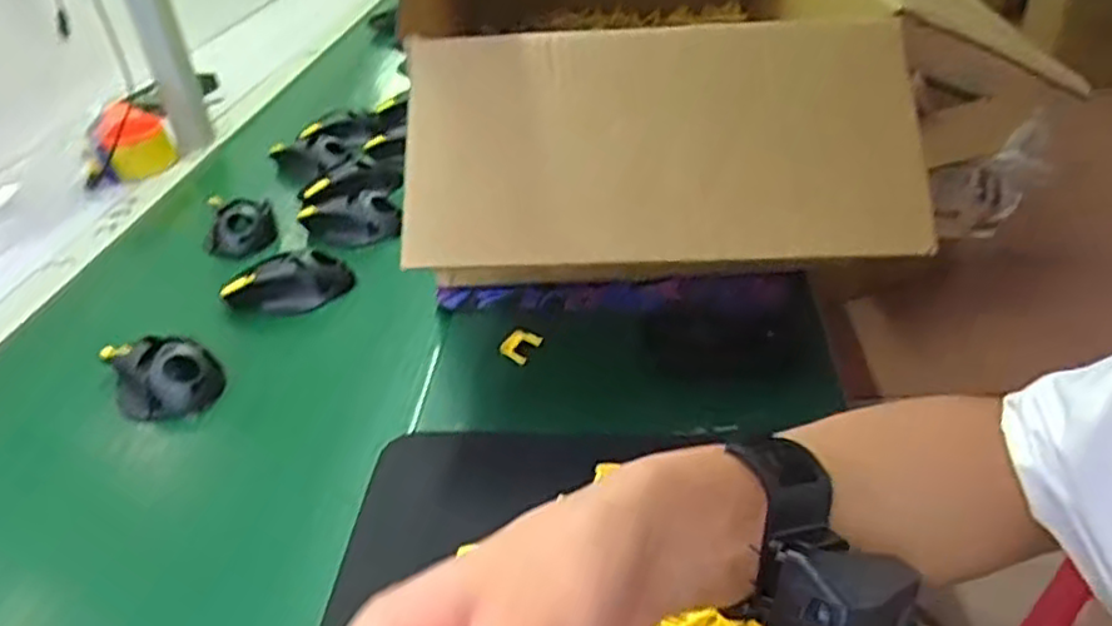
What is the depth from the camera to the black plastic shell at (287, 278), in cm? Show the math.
Edge pixels: (219, 295), (354, 273)
Real size parallel to the image plane ≈ 12.3 cm
Size in pixels = sqrt((354 - 219)^2 + (295 - 273)^2) = 137 px
Focal length ≈ 810 px
Distance = focal length * real size / size in pixels = 810 * 12.3 / 137 = 72.7 cm
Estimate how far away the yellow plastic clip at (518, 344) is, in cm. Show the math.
Edge pixels: (531, 331), (508, 359)
Real size parallel to the image plane ≈ 2.8 cm
Size in pixels = sqrt((531 - 508)^2 + (359 - 331)^2) = 36 px
Distance = focal length * real size / size in pixels = 810 * 2.8 / 36 = 63.0 cm
